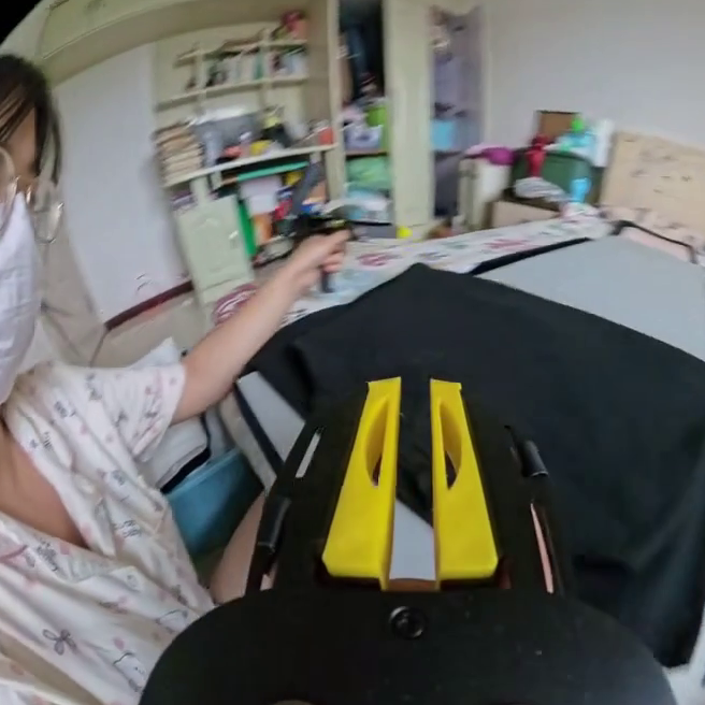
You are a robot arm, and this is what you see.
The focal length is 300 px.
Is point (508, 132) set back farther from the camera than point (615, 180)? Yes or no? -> yes
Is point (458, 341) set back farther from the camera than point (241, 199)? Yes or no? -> no
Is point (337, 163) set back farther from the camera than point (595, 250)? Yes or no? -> yes
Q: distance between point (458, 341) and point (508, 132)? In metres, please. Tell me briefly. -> Somewhere around 3.90m.
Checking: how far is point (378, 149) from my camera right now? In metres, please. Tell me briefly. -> Estimated at 3.22m.
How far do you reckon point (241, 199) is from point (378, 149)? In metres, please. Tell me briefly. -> Around 1.67m, point to point.
